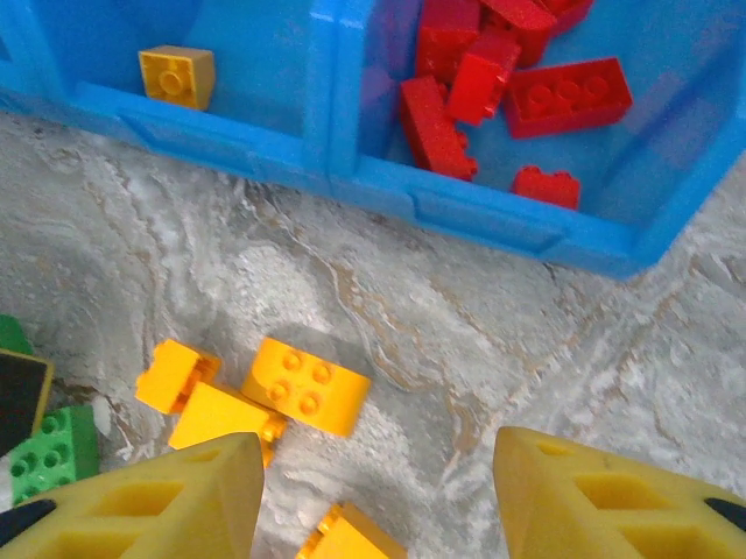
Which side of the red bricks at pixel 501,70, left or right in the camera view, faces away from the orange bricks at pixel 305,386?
right
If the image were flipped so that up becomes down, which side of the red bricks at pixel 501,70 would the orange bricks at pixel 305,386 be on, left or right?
left
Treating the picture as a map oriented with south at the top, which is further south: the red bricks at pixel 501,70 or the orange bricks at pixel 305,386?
the red bricks
